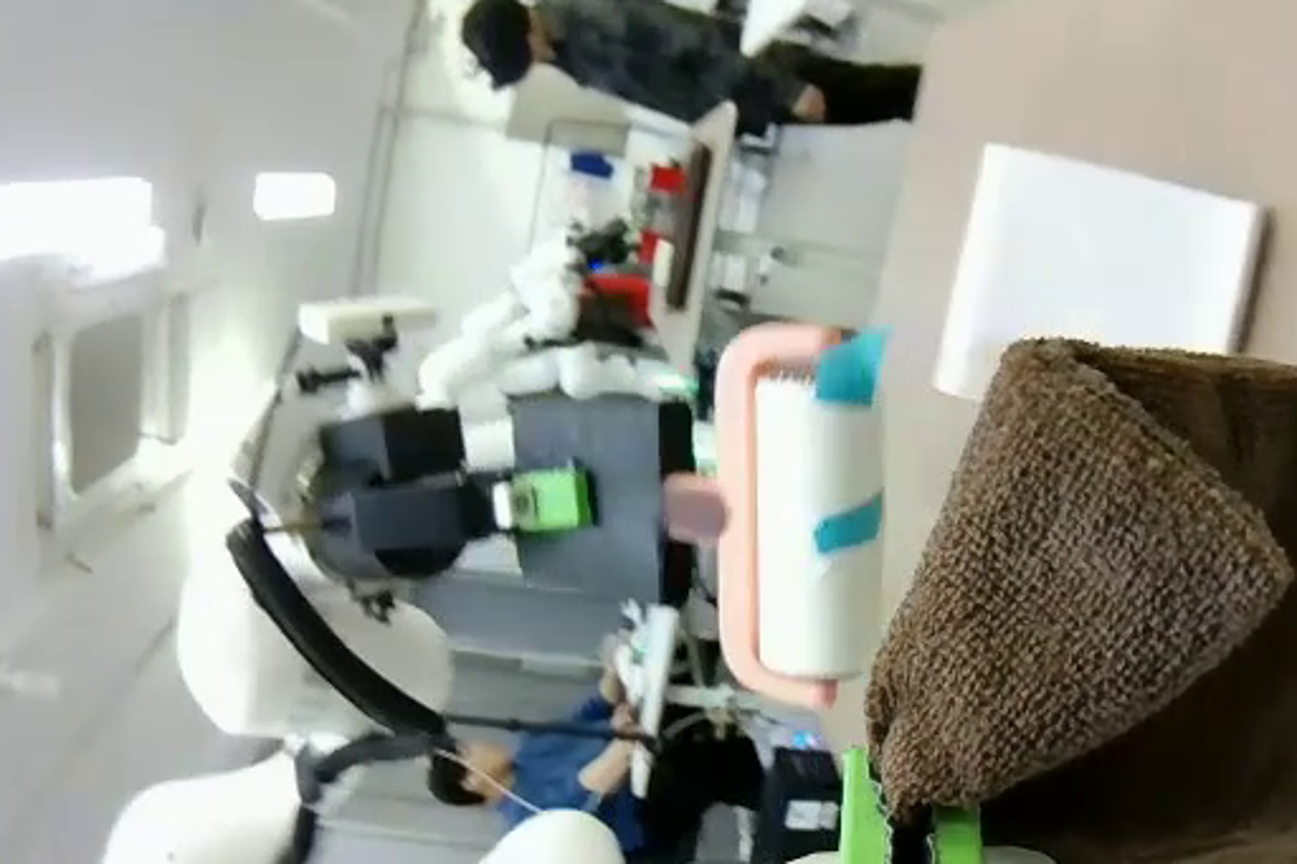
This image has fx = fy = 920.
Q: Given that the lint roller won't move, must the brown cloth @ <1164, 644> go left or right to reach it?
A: Left
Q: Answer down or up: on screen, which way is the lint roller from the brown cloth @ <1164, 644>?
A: Up
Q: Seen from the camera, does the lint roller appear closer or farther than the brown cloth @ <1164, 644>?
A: Farther
